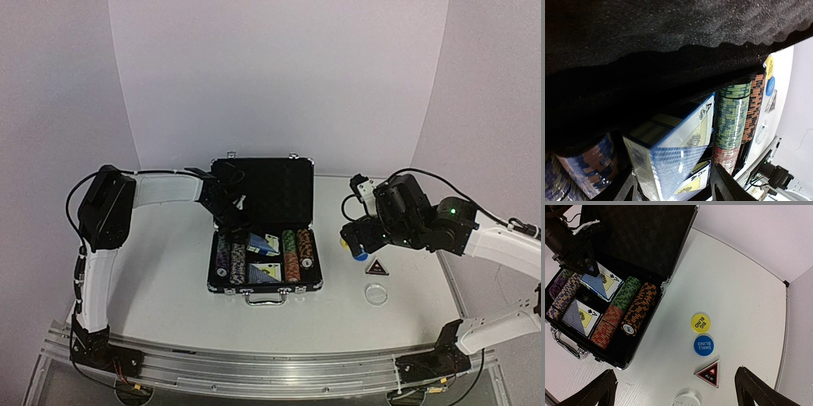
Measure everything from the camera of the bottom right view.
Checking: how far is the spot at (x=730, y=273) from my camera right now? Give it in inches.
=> I'd say 17.5 inches.
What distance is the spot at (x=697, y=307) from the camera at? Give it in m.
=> It's about 0.371 meters away.
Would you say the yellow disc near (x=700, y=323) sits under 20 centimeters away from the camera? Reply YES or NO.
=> NO.
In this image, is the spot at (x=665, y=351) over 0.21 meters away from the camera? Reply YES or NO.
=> YES.
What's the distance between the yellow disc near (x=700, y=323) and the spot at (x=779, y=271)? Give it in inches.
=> approx 18.2 inches
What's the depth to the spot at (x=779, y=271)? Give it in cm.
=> The spot at (x=779, y=271) sits about 50.6 centimeters away.
